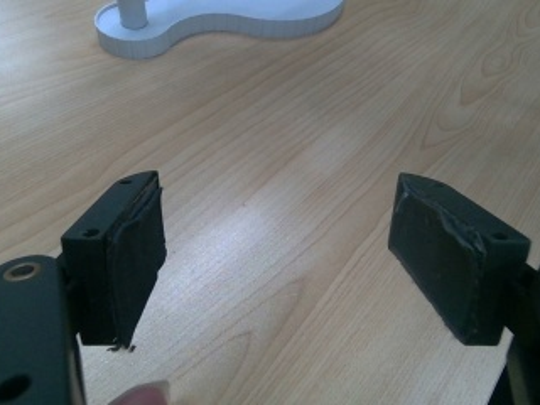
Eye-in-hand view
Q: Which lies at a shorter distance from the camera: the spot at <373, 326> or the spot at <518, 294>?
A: The spot at <518, 294>.
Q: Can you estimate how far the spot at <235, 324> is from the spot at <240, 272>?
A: Around 2.7 cm.
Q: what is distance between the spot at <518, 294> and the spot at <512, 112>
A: Around 29.1 cm.
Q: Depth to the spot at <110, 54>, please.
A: Around 27.2 cm.
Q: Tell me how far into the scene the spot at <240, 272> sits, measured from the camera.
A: Around 19.0 cm.
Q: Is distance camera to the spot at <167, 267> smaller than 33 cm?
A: Yes.
